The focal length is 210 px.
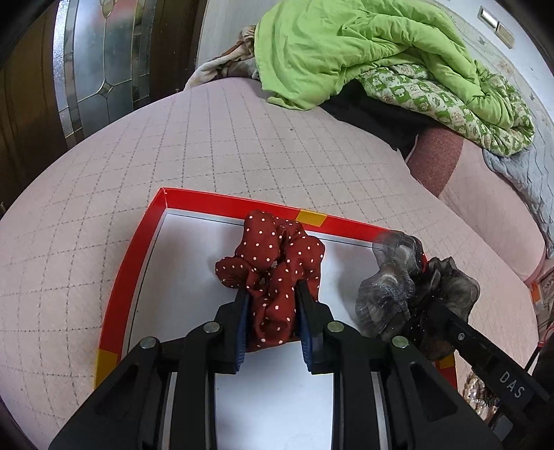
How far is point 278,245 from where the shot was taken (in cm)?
12.8

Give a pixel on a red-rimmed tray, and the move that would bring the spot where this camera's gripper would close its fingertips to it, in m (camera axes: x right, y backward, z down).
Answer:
(139, 249), offset (-0.096, 0.003, -0.022)

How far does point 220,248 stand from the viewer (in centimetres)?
16.5

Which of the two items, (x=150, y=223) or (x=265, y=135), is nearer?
(x=150, y=223)

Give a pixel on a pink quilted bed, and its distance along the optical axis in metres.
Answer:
[242,145], 0.272 metres

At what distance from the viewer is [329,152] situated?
32.1 centimetres

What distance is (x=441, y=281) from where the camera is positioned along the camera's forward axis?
0.408 ft

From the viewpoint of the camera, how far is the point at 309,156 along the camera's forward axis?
0.30m

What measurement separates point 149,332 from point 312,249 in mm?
121

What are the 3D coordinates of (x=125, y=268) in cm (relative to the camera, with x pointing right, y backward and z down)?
(-9.5, -11.0, 2.4)

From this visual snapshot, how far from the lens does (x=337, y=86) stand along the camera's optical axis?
38.9 centimetres

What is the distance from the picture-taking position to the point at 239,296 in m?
0.10

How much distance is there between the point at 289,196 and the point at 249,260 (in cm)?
12.8

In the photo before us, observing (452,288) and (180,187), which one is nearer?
(452,288)

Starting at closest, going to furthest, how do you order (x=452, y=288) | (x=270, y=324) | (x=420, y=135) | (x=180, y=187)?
(x=270, y=324) < (x=452, y=288) < (x=180, y=187) < (x=420, y=135)

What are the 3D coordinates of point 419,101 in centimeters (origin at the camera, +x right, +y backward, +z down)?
(32.2, -33.0, -29.3)

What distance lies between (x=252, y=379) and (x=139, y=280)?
102 millimetres

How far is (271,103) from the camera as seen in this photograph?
14.85 inches

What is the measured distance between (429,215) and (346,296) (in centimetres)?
28.6
